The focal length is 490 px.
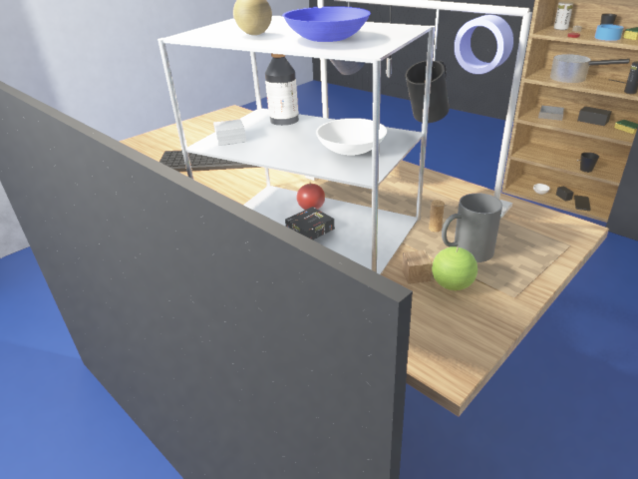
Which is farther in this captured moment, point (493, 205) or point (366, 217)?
point (366, 217)

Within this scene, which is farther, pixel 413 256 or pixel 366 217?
pixel 366 217

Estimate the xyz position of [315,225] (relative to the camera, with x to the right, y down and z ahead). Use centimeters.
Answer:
(-0.7, -3.1, 105.6)

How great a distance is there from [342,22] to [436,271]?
0.45 meters

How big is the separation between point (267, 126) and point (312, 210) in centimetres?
20.8

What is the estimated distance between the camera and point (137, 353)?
45.86 inches

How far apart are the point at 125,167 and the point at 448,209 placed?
2.396ft

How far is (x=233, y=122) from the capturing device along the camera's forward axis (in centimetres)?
100.7

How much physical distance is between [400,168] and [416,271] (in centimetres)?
51.4

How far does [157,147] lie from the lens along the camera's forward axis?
1.56m

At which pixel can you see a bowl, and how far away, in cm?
(349,135), 98.2 cm

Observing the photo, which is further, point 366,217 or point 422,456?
point 422,456

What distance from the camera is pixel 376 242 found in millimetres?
870

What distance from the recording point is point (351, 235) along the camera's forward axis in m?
1.07

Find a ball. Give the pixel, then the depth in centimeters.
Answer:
(252, 16), 82.8 centimeters

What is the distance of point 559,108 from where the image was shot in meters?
2.55

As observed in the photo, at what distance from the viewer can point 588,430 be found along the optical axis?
1.47m

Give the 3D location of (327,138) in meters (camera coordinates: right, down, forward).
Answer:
(0.017, -0.199, 0.961)

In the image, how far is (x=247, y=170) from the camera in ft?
4.56

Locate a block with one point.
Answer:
(417,266)
